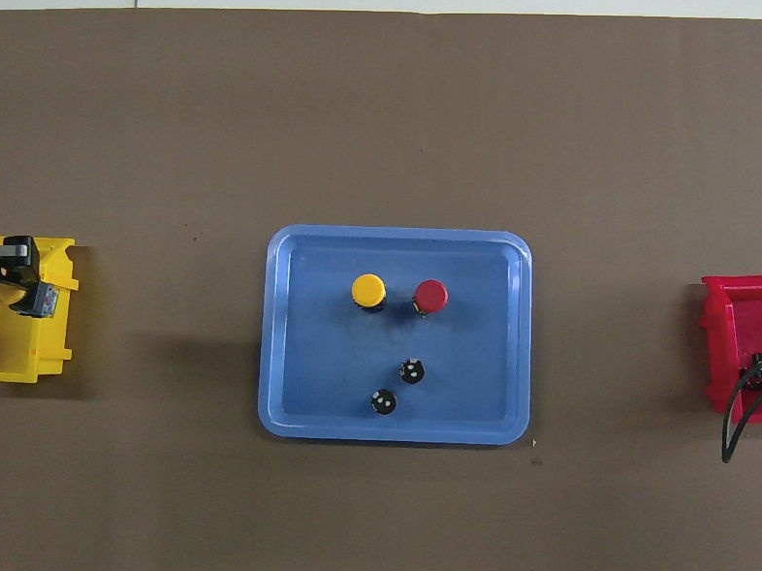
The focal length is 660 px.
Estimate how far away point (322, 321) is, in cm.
85.2
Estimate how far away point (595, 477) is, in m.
0.84
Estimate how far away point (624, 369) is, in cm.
84.8
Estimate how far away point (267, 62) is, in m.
0.89
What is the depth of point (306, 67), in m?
0.89
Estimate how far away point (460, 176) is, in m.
0.88
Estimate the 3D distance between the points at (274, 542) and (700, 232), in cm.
67.2
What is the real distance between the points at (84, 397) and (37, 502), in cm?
13.6
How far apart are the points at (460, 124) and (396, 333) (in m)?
0.29
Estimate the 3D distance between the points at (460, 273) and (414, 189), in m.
0.13
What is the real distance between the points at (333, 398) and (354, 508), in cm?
13.8
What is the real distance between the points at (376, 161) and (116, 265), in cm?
36.0
